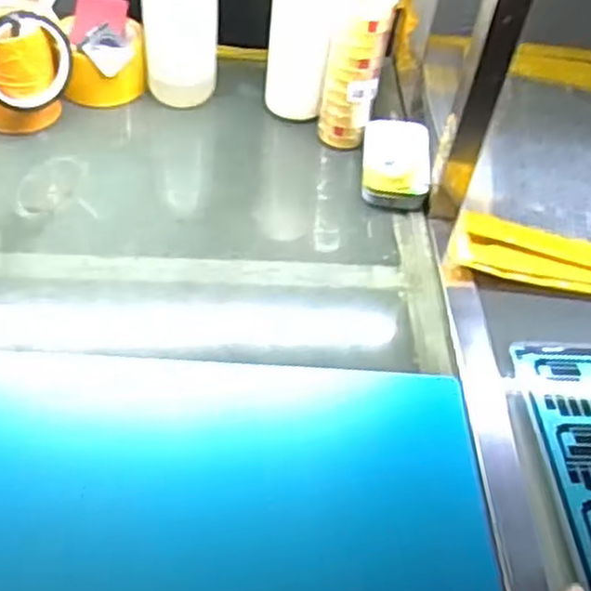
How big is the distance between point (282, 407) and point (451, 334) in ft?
0.514

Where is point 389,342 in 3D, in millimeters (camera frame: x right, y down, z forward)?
(77, 38, 608)

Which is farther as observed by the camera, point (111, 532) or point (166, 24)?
point (166, 24)

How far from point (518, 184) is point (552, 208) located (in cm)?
4.2

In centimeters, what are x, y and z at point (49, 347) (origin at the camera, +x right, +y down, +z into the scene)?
(-19.6, 4.1, 58.4)

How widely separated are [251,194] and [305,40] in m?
0.210

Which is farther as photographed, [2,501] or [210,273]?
[210,273]

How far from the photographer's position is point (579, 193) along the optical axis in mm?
748

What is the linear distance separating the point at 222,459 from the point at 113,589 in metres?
0.117

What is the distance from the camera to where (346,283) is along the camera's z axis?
2.135ft

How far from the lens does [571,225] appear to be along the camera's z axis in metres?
0.712

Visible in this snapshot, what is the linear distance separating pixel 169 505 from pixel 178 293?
0.178m

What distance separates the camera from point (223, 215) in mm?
896

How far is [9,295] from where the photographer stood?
60.9 centimetres

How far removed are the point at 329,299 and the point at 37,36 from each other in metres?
0.364

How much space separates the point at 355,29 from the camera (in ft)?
2.249

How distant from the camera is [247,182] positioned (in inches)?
34.16

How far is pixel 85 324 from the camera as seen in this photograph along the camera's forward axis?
600 millimetres

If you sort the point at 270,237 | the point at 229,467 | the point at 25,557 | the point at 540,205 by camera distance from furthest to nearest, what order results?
the point at 270,237 > the point at 540,205 > the point at 229,467 > the point at 25,557

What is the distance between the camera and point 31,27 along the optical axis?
2.210 ft

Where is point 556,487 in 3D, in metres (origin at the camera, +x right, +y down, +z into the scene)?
(0.187, 0.138, 0.538)

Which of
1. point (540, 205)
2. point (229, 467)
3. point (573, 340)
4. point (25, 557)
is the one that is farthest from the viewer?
point (540, 205)
